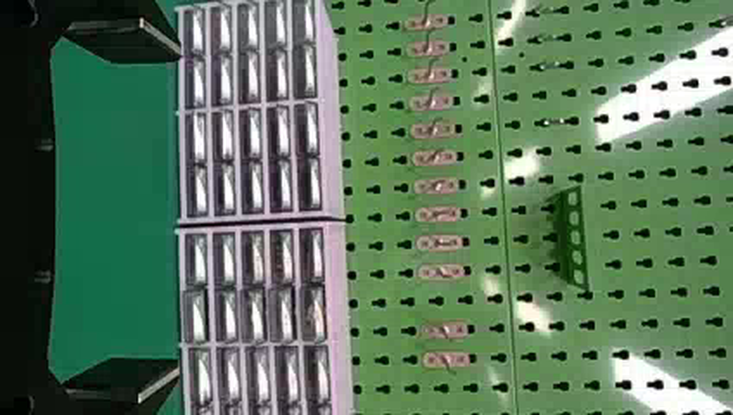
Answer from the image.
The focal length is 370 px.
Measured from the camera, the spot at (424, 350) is 25.2 in away.
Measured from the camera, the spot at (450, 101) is 25.9 in away.
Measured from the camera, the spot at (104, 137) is 17.1 in away.
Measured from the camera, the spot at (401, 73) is 26.4 in away.
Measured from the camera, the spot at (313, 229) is 20.2 in away.
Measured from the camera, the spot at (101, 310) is 16.3 in away.
